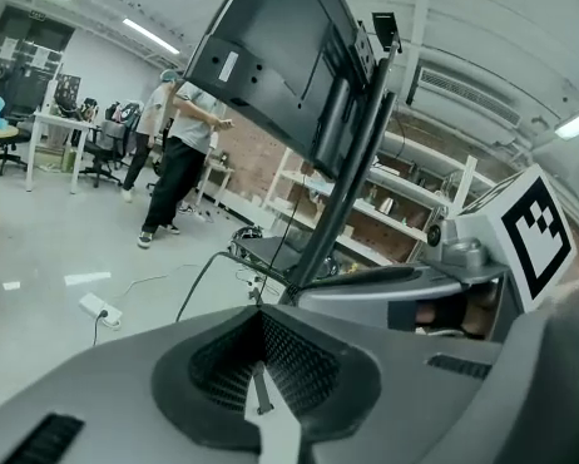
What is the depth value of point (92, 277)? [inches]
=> 29 in
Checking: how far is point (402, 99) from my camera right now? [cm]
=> 221 cm
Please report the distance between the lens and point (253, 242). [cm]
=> 79 cm
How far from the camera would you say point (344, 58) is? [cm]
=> 52 cm
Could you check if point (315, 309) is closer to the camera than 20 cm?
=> yes
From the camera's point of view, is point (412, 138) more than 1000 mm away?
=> yes
